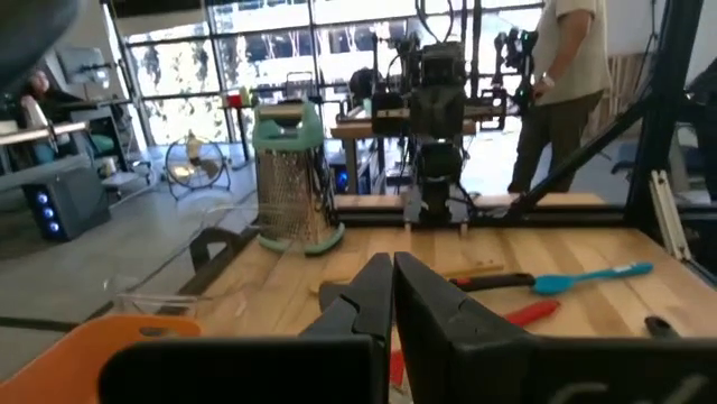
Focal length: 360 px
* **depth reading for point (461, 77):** 0.51 metres.
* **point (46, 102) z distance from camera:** 3.11 metres.
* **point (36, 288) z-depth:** 2.22 metres.
